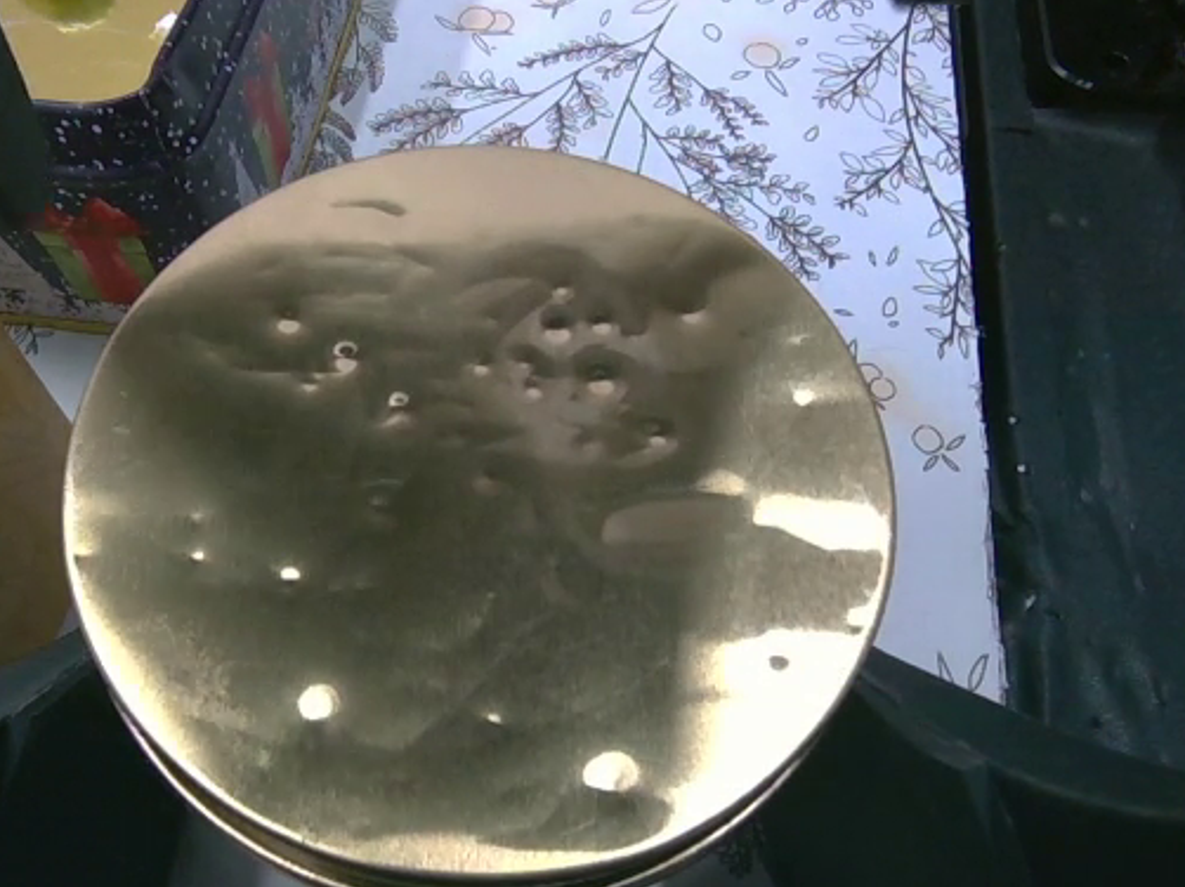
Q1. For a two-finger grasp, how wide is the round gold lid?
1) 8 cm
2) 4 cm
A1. 1

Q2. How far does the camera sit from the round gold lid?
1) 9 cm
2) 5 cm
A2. 1

